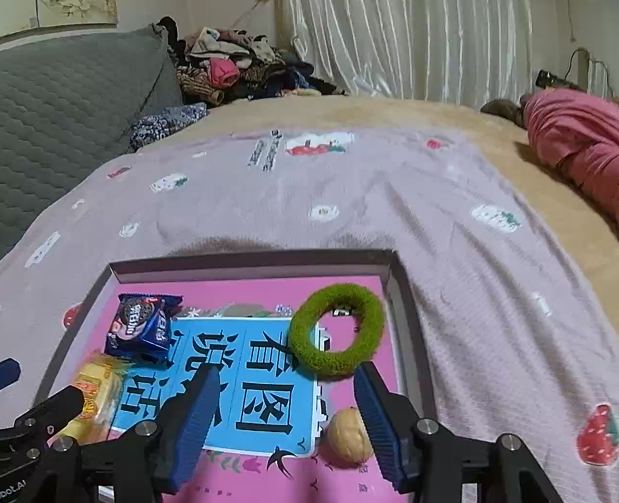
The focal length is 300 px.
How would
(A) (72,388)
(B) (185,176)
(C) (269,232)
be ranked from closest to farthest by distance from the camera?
(A) (72,388), (C) (269,232), (B) (185,176)

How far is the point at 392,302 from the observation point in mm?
243

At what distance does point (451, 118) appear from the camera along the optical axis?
921 millimetres

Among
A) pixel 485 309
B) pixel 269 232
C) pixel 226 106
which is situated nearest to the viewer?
pixel 485 309

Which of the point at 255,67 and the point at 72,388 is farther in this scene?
the point at 255,67

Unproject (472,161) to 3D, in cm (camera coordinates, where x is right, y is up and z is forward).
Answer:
(31.9, 18.5, 50.7)

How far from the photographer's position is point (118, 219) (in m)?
0.405

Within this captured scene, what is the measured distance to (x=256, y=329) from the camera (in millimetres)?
236

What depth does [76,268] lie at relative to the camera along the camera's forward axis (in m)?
0.320

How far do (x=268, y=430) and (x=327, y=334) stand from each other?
89 millimetres

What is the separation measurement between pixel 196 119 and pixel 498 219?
1164 mm

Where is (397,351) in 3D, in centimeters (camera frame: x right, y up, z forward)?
(6.7, -7.3, 20.9)

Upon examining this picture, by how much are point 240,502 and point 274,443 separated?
0.046 meters

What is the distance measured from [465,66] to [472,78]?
0.123m

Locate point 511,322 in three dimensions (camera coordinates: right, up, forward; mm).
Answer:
(184, -57, 219)

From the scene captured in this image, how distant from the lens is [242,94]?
146.1 centimetres

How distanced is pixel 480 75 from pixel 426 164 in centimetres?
240.8

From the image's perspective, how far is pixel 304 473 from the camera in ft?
0.473

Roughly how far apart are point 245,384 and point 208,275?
0.126 meters

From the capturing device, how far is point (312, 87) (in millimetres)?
1802

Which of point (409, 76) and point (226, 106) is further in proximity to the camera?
point (409, 76)

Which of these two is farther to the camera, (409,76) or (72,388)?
(409,76)

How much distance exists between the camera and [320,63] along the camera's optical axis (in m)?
1.941
